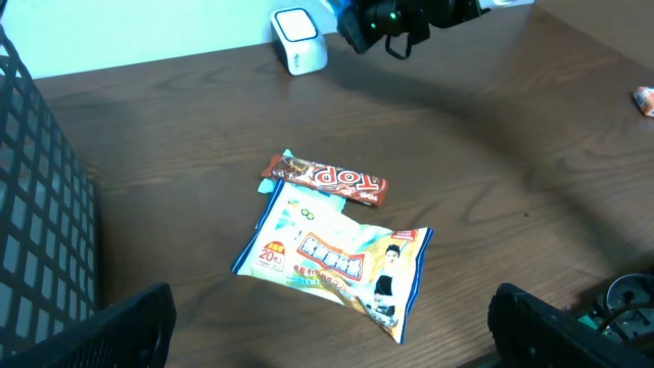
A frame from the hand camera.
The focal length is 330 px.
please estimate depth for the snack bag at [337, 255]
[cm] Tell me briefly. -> Somewhere near 40.5 cm.
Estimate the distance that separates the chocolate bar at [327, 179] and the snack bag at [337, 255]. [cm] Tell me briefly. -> Estimated: 12.1 cm.
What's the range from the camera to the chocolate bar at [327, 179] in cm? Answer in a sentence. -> It's roughly 48.1 cm from the lens.
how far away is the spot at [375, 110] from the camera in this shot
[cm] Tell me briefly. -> Around 63.4 cm.
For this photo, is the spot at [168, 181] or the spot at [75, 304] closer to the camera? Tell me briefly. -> Closer: the spot at [75, 304]
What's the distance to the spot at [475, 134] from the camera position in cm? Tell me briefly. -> Roughly 61.1 cm from the viewpoint.
